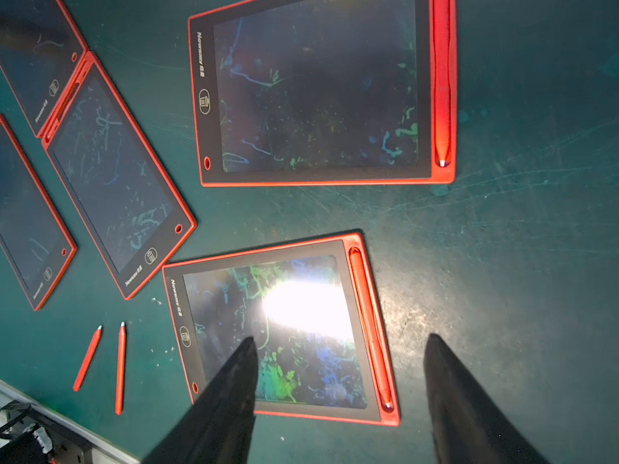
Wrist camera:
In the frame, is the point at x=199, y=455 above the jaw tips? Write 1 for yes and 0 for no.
0.
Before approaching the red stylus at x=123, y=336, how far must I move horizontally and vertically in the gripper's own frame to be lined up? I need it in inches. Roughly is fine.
It's 10 inches left and 8 inches down in the gripper's frame.
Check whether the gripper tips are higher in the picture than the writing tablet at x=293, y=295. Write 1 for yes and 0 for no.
0.
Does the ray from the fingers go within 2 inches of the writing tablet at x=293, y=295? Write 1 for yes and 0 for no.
0
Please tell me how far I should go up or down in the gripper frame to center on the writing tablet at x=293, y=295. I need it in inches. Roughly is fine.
You'd move 4 inches down.
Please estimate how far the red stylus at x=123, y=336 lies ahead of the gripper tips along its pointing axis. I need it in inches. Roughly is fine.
7 inches.
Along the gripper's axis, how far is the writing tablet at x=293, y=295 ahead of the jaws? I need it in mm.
The writing tablet at x=293, y=295 is 125 millimeters ahead.
